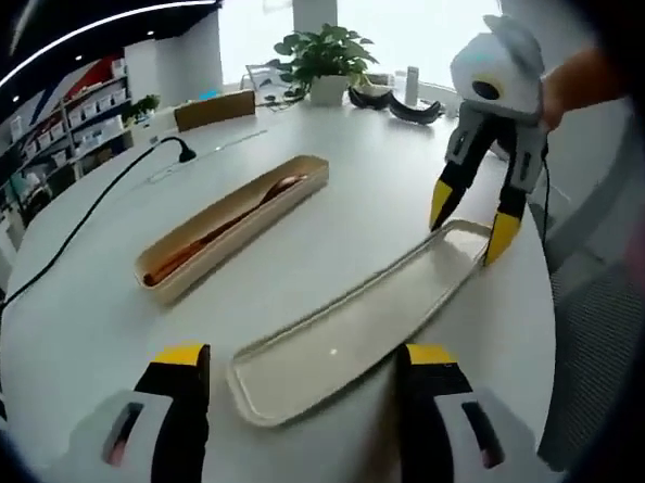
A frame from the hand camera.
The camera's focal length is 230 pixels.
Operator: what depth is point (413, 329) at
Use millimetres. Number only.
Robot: 128
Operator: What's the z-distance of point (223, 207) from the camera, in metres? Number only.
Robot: 0.210
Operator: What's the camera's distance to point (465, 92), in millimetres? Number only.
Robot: 125
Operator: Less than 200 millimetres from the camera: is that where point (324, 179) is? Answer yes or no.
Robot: No.
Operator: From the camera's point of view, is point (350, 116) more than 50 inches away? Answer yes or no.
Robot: No.
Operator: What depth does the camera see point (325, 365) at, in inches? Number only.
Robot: 4.3
